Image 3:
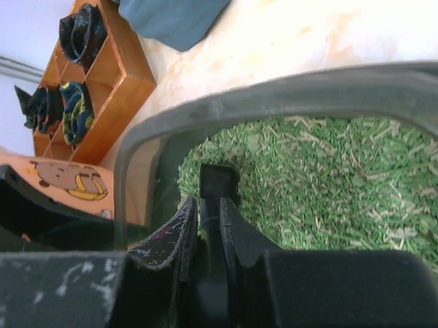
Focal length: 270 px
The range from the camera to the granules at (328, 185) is 191 millimeters.
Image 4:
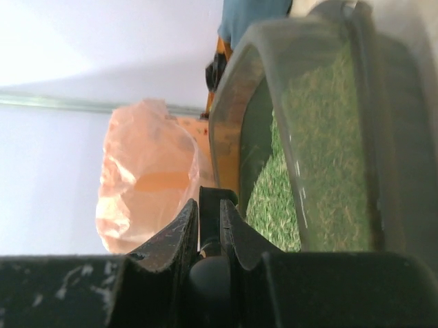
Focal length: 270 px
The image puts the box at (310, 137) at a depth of 144 millimeters.
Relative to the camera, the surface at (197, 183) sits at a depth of 341 millimeters.
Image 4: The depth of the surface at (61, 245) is 841 millimeters.
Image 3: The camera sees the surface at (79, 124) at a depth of 388 millimeters.
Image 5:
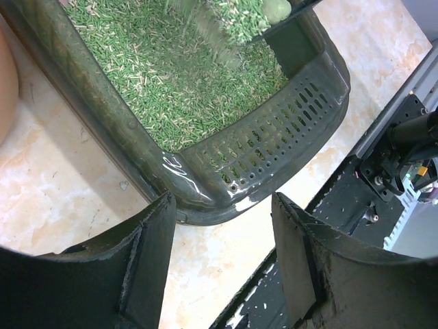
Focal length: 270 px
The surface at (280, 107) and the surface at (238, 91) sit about 67 millimeters from each other.
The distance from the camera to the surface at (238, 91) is 307 millimeters.
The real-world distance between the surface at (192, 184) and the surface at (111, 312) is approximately 141 millimeters.
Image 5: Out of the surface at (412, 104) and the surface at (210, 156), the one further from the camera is the surface at (412, 104).
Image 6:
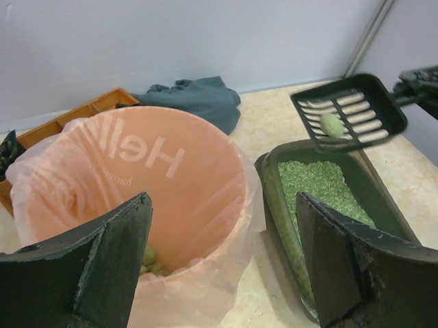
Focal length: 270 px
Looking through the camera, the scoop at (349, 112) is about 340 millimeters away.
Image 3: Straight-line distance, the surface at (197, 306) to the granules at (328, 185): 144 millimeters.
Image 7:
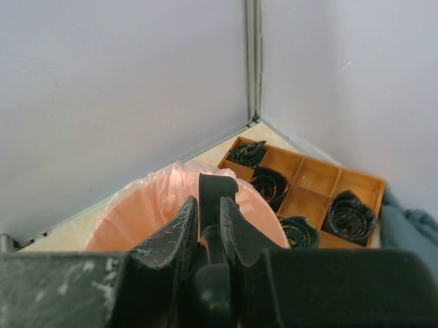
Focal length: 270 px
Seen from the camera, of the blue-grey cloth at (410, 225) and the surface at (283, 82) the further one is the surface at (283, 82).
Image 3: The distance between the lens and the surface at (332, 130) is 188 millimeters.
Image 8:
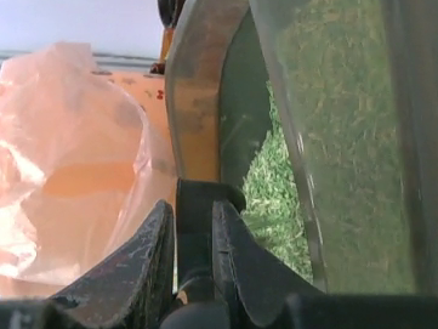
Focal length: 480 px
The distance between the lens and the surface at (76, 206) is 343 millimeters.
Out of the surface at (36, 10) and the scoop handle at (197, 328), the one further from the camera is the surface at (36, 10).
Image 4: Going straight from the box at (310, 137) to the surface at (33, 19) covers 750 millimeters.
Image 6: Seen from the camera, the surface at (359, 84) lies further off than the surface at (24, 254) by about 275 millimeters.
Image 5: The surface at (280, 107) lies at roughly 260 millimeters from the camera.
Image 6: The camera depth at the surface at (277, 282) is 481 millimeters.
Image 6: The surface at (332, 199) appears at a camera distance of 585 millimeters.
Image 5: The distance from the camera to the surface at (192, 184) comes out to 206 millimeters.
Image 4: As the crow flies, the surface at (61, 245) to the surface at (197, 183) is 724 millimeters.
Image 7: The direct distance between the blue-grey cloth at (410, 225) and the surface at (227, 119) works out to 522 millimeters.
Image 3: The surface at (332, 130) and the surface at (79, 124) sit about 348 millimeters from each other.
